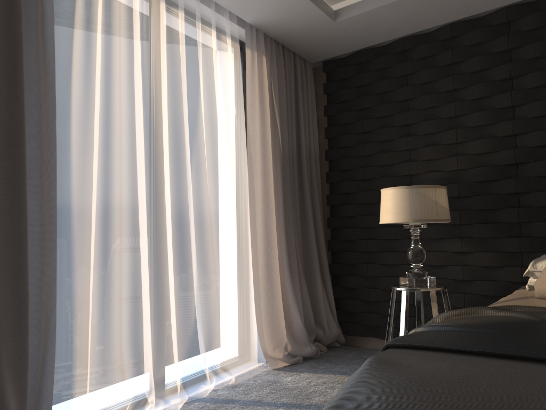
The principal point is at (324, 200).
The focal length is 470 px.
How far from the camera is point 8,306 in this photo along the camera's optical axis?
173 cm

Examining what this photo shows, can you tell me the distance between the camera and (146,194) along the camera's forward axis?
2592 millimetres

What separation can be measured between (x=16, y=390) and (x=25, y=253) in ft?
1.62

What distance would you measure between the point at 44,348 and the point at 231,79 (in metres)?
2.01

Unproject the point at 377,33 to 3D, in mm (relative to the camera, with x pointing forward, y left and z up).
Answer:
(3656, -416, 1300)

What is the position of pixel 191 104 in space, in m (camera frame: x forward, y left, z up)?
(2.92, 0.83, 0.59)

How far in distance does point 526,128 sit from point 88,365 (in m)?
2.92

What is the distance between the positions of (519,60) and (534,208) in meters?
1.02

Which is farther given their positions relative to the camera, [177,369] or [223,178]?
[223,178]

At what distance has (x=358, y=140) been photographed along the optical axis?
3.98 m

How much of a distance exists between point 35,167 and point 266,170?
173 cm

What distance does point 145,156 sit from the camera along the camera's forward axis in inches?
102

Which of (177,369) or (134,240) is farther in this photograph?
(177,369)

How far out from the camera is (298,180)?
3.96m

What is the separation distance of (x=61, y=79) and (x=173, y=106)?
0.71 m

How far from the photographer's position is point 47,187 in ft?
6.48

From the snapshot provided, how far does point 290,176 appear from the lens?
3764 mm

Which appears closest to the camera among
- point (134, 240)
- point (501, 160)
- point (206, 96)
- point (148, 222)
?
point (134, 240)

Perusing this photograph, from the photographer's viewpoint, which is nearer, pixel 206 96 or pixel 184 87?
pixel 184 87

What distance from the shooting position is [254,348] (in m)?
3.37

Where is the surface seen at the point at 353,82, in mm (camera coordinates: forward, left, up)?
(4009, -251, 1006)

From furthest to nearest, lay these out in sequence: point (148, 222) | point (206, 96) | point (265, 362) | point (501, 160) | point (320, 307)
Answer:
point (320, 307) > point (265, 362) > point (501, 160) > point (206, 96) > point (148, 222)

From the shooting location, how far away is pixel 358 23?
137 inches
